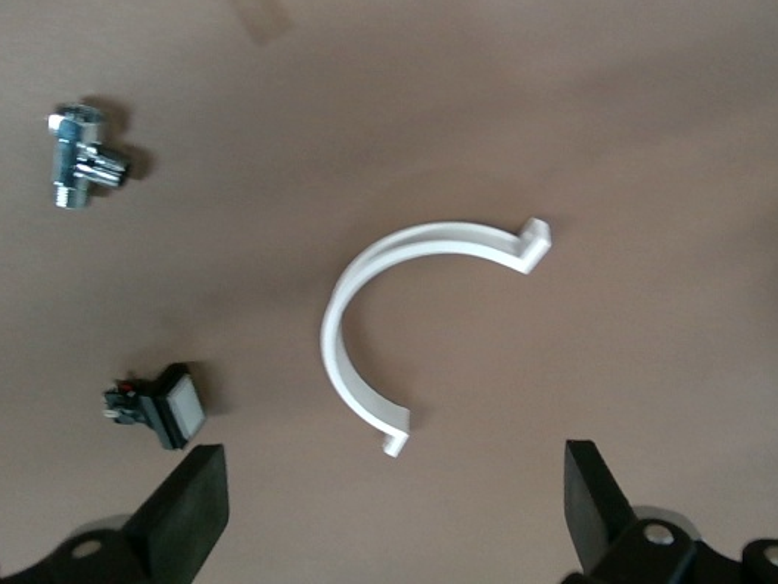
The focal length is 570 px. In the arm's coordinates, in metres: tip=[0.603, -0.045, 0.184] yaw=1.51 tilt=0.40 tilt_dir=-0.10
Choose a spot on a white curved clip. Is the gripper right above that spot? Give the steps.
White curved clip: at (332, 325)
Where the gripper would land: (421, 190)
Gap right in the picture ≈ -0.058 m
Gap up in the picture ≈ -0.083 m
Picture right, in the arm's axes = (cos(yaw), sin(yaw)) = (cos(1.51), sin(1.51)) = (0.061, 0.998)
Picture up, in the arm's axes = (-sin(yaw), cos(yaw)) = (-0.998, 0.061)
Move = gap right × picture right + gap up × picture up = -0.058 × (0.061, 0.998) + (-0.083) × (-0.998, 0.061) = (0.079, -0.063) m
Target = tip + move = (0.603, -0.045) + (0.079, -0.063) = (0.682, -0.108) m
Length of the move = √(0.079² + (-0.063)²) = 0.101 m
Lined up (within 0.02 m)? 0.101 ≥ 0.02, so no
